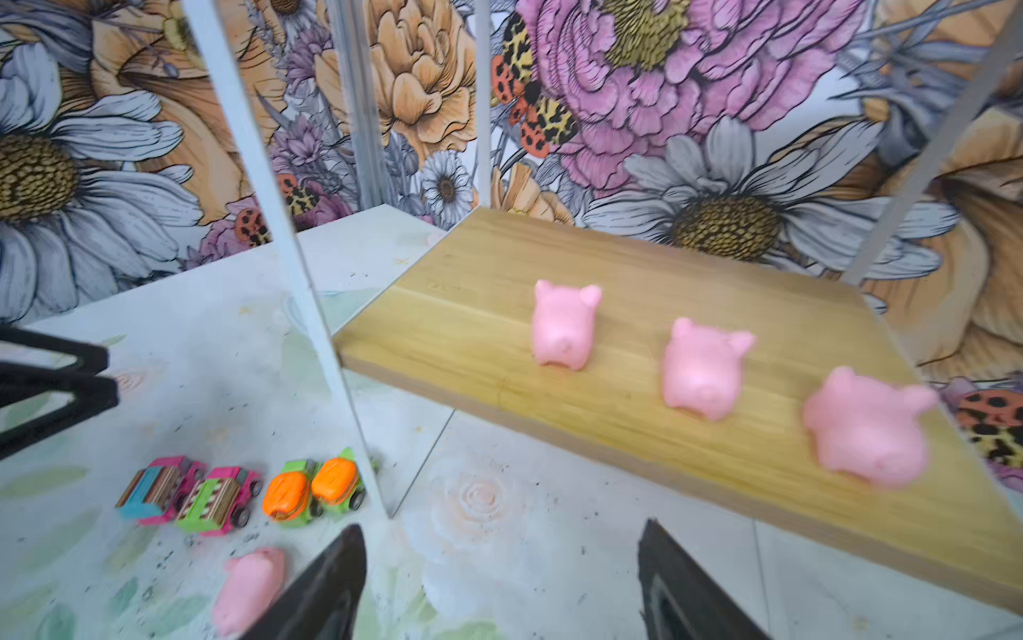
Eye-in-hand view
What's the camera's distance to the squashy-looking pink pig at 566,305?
In this image, the depth of the squashy-looking pink pig at 566,305 is roughly 17.0 cm.
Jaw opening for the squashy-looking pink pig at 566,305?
To grasp the squashy-looking pink pig at 566,305, the gripper must open about 2.9 cm.
